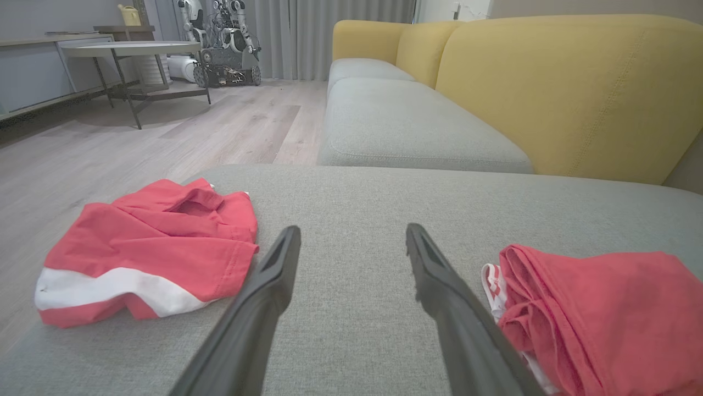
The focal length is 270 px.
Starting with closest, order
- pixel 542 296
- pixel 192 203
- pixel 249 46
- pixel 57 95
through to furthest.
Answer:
pixel 542 296, pixel 192 203, pixel 57 95, pixel 249 46

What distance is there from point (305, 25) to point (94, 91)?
7.598 feet

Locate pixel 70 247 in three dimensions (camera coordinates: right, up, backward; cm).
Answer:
(-25.2, -3.4, -22.8)

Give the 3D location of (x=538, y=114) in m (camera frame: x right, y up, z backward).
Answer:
(0.518, 0.265, -0.729)

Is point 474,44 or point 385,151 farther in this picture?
point 474,44

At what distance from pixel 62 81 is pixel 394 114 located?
7.421ft

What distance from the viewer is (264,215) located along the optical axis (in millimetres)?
342

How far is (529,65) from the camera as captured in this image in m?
0.775

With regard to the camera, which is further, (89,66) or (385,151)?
(89,66)

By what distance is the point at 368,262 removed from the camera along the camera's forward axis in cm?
27.9

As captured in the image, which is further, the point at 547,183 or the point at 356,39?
the point at 356,39

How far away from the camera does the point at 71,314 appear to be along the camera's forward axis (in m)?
0.196

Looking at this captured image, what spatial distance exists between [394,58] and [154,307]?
289.4 centimetres

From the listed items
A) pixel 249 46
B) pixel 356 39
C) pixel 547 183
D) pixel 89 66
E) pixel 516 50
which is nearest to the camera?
pixel 547 183

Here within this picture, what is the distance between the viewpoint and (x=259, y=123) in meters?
1.871

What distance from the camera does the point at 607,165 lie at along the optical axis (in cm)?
61.1

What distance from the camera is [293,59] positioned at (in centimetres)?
339.9

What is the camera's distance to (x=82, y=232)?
238mm

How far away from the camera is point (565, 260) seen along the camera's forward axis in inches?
8.73

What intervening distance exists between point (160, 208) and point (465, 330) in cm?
31.0

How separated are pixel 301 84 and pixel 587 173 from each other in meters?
3.187

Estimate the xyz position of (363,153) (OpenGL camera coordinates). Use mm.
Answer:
(29, 137, -647)

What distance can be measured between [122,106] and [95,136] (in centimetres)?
73.5
